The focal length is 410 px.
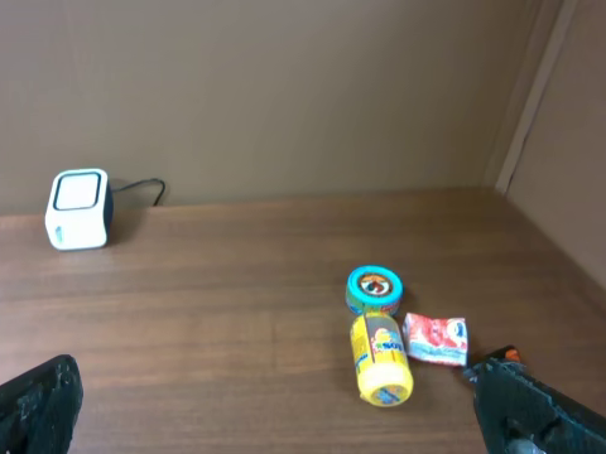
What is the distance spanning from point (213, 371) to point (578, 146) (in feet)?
2.10

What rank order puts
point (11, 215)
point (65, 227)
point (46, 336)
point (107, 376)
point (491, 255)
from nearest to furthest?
1. point (107, 376)
2. point (46, 336)
3. point (65, 227)
4. point (491, 255)
5. point (11, 215)

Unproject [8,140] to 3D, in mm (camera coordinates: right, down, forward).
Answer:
(-503, -147, 662)

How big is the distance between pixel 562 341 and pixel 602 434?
1.840 ft

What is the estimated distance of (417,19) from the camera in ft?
2.15

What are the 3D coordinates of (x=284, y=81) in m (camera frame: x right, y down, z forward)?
(-0.031, -0.243, 0.681)

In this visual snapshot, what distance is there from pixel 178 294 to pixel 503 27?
667 mm

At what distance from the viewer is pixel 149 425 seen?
419 mm

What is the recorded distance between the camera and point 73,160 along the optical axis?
0.70 meters

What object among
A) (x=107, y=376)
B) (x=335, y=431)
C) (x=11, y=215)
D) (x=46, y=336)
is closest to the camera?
(x=335, y=431)

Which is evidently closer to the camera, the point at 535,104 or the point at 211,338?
the point at 211,338

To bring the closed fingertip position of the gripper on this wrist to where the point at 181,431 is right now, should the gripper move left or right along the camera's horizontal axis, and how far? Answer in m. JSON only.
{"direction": "left", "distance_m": 0.120}

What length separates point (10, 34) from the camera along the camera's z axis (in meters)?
0.57

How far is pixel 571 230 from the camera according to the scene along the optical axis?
68.2cm

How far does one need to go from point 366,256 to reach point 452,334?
195 millimetres

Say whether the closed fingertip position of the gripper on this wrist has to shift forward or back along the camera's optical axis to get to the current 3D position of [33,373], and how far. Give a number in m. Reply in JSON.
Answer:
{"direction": "back", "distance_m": 0.018}

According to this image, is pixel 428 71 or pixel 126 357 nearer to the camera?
pixel 126 357

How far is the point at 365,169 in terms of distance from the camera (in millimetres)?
802

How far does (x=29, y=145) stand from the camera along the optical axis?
0.67 m

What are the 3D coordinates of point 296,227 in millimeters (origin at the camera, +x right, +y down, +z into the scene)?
(-13, 1, 716)

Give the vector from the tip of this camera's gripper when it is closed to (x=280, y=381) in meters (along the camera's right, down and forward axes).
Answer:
(-0.020, 0.143, 0.375)

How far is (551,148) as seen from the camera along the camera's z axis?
0.72 m

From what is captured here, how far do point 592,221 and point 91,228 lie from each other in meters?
0.77

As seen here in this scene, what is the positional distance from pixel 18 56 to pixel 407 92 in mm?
629

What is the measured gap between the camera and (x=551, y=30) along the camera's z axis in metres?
0.69

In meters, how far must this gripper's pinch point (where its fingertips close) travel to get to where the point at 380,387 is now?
0.36

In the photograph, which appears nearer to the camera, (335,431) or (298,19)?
(335,431)
